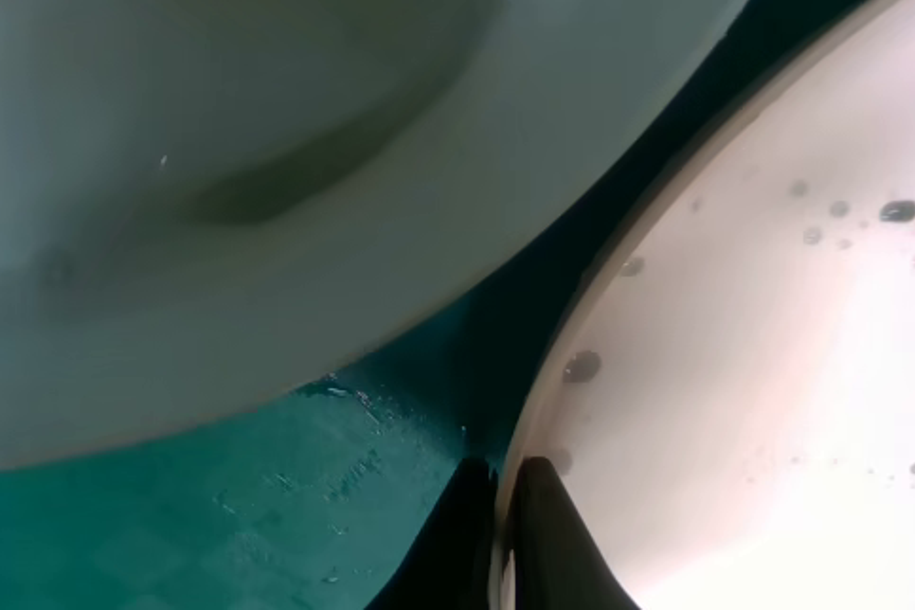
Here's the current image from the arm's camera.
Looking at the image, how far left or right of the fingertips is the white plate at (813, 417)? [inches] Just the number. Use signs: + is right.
+2

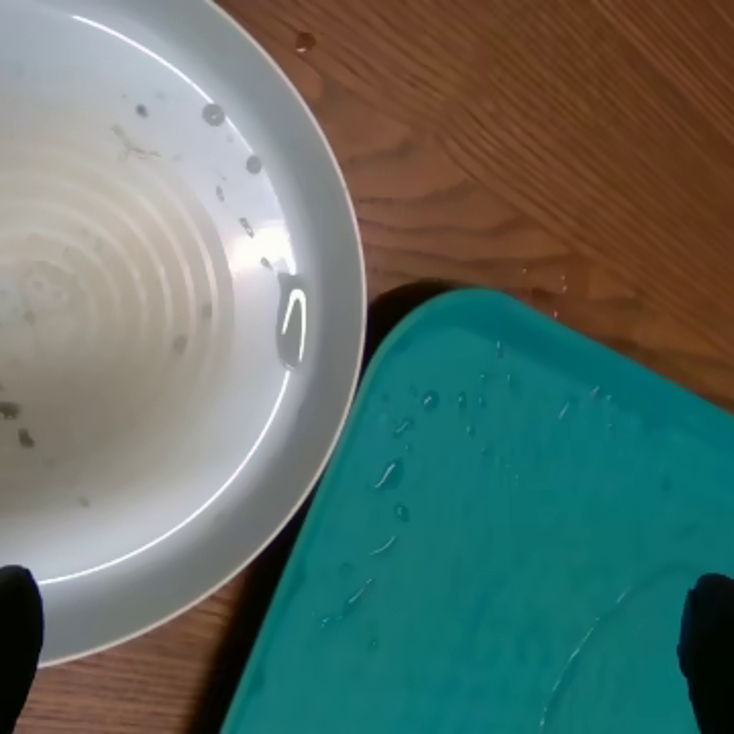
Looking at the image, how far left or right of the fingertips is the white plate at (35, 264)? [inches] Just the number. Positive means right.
-3

